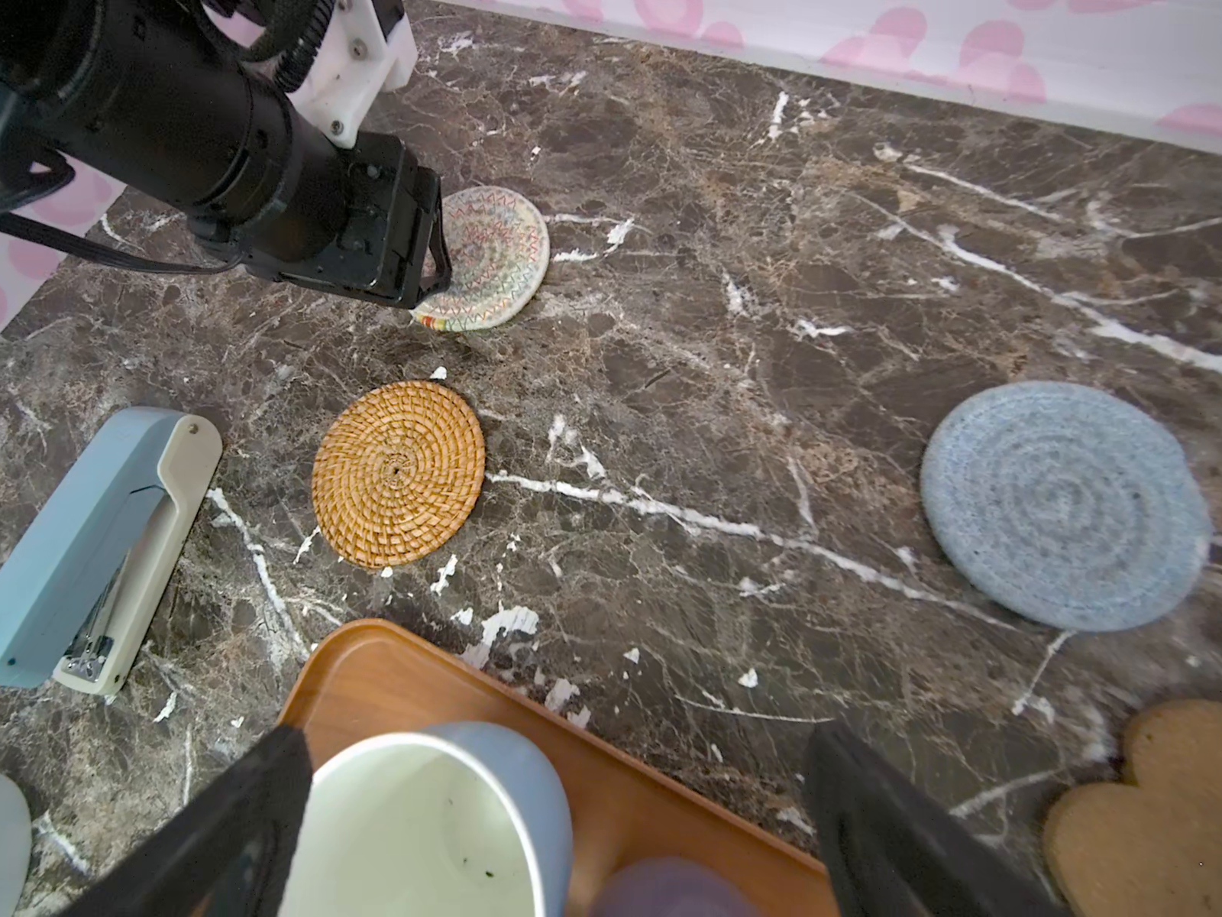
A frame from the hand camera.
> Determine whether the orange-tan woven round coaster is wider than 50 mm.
yes
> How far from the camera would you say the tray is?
That's 259 mm.
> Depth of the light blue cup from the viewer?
I'd say 225 mm.
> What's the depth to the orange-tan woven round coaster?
Estimated at 300 mm.
